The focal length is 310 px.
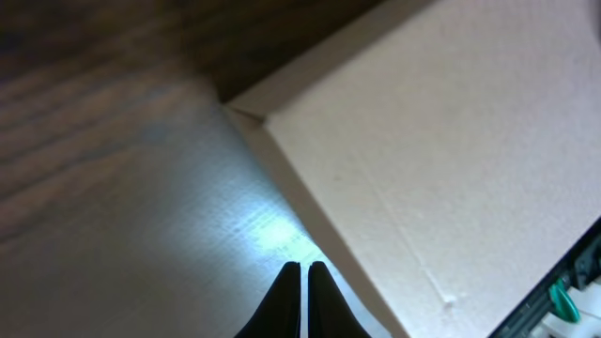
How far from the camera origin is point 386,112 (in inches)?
4.46

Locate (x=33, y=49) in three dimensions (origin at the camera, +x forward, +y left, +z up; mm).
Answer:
(147, 131, 58)

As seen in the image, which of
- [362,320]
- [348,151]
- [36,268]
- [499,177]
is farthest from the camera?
[362,320]

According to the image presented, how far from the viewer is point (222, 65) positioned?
0.182m

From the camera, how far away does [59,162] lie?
6.36 inches

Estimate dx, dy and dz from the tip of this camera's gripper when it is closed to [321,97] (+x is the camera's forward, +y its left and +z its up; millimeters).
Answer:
(6, -7, 58)

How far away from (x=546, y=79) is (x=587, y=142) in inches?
2.31

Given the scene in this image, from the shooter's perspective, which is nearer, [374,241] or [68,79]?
[374,241]

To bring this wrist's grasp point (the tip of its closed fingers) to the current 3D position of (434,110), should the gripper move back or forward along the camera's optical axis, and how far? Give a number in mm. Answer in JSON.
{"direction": "forward", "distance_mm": 27}

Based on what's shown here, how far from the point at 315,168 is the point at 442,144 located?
0.059 metres

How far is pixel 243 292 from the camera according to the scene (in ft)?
0.739

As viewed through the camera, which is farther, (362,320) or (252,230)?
(362,320)

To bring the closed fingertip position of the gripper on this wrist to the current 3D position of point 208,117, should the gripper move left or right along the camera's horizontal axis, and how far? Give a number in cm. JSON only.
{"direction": "left", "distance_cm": 5.7}

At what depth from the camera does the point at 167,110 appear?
0.177 metres

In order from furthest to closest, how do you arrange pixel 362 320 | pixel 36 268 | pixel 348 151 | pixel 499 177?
pixel 362 320
pixel 36 268
pixel 499 177
pixel 348 151

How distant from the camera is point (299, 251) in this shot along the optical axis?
0.773 feet

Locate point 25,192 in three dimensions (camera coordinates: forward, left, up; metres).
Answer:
(0.159, 0.146, -0.012)

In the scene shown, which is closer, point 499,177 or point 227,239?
point 499,177

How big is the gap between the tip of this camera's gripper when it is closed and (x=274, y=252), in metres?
0.137

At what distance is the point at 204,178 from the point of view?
7.64 inches

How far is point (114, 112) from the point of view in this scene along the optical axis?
0.545 feet

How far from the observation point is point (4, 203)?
157mm

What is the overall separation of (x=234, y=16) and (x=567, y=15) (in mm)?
169

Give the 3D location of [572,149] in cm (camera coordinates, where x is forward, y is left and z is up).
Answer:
(16.7, -14.9, 1.1)

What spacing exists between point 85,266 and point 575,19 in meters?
0.290

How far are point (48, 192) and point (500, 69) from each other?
232mm

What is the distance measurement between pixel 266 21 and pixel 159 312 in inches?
7.95
